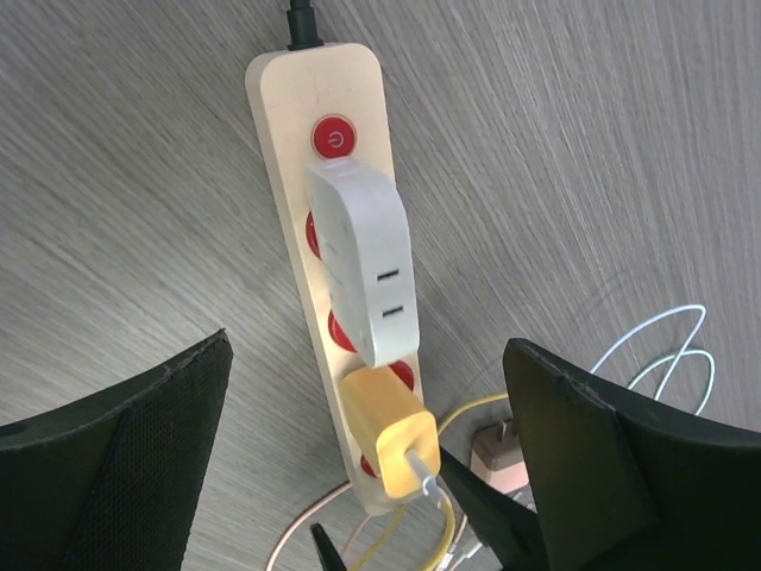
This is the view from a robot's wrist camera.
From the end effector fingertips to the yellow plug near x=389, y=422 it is 4.9 cm.
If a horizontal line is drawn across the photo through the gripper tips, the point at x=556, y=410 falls below it.
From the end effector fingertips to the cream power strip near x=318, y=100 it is 8.9 cm.
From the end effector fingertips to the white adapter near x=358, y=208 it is 4.3 cm.
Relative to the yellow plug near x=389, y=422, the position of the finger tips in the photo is higher.
